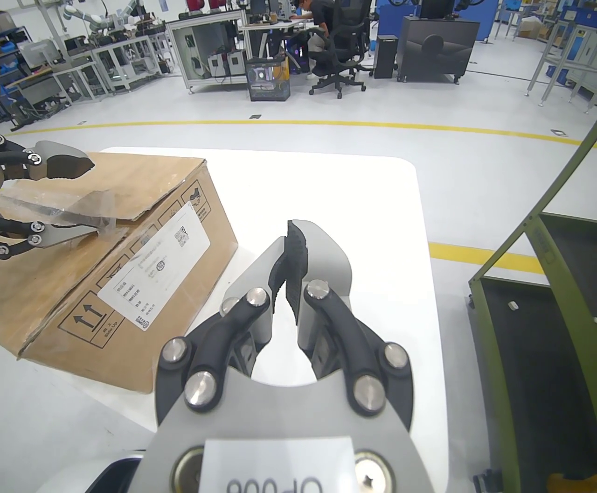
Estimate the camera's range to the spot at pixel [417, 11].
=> The spot at pixel [417, 11] sits about 2.39 metres away.
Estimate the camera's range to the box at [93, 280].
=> The box at [93, 280] sits about 0.17 metres away.
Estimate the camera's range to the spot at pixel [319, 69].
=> The spot at pixel [319, 69] sits about 2.54 metres away.
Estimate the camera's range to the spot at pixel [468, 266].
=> The spot at pixel [468, 266] sits about 0.98 metres away.
